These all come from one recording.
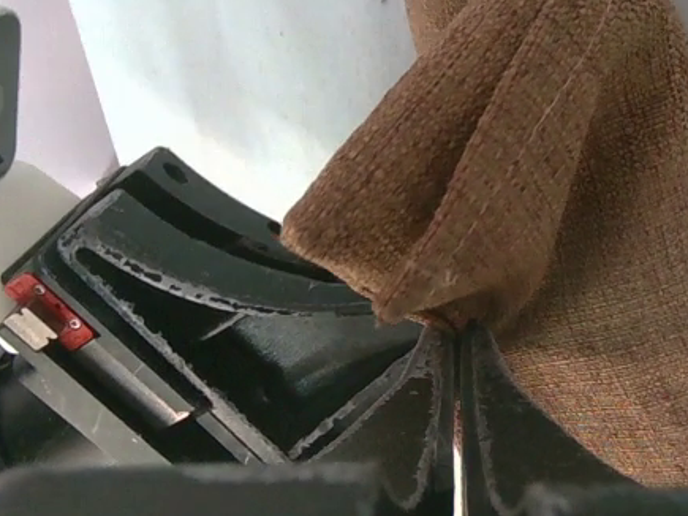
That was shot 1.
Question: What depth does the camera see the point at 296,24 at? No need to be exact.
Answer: About 0.26 m.

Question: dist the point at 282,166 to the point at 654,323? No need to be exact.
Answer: About 0.22 m.

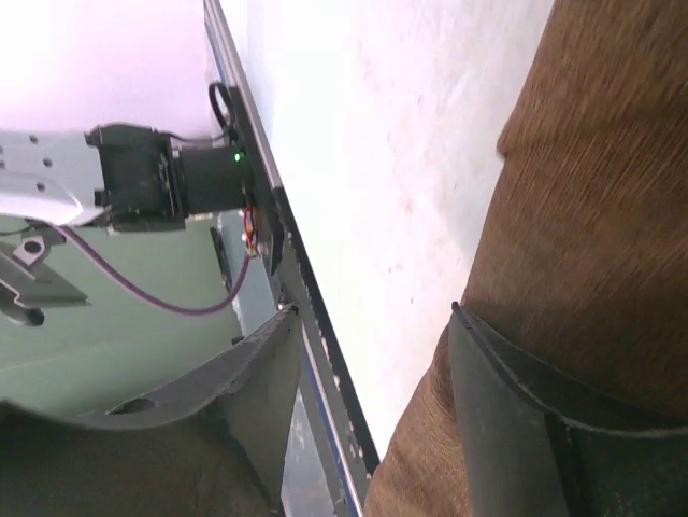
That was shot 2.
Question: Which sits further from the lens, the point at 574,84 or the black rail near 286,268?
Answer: The black rail near 286,268.

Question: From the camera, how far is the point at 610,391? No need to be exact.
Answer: About 0.09 m.

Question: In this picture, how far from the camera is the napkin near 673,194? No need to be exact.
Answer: About 0.07 m.

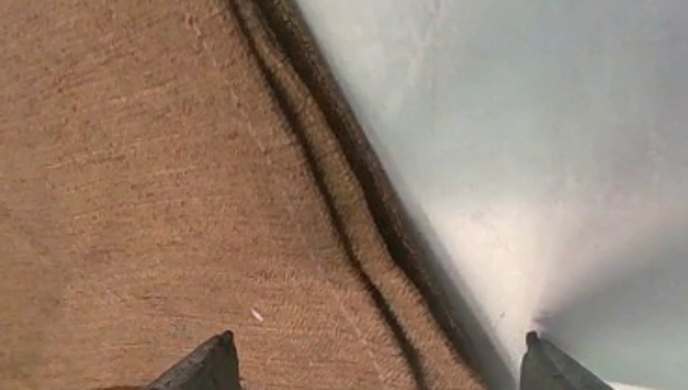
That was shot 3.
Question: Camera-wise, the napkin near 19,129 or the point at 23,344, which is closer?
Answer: The napkin near 19,129.

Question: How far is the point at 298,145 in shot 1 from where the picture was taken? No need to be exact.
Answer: About 0.30 m.

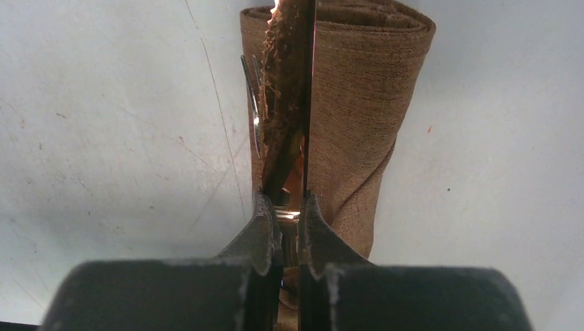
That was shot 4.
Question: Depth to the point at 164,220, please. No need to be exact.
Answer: About 0.24 m.

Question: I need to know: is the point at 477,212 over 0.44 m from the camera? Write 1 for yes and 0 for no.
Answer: 0

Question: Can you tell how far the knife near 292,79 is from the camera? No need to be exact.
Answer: About 0.11 m.

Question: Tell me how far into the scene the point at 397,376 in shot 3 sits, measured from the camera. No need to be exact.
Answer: About 0.17 m.

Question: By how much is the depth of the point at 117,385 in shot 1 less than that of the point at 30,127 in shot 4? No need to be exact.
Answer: 0.05 m.

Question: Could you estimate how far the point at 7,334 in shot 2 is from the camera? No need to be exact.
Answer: About 1.45 m.

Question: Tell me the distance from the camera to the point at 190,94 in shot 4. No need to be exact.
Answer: About 0.19 m.

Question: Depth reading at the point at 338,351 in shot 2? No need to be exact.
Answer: About 0.32 m.

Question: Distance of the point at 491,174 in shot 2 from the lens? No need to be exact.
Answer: About 0.13 m.

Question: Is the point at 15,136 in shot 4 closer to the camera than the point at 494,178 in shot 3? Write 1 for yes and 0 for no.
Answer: 0

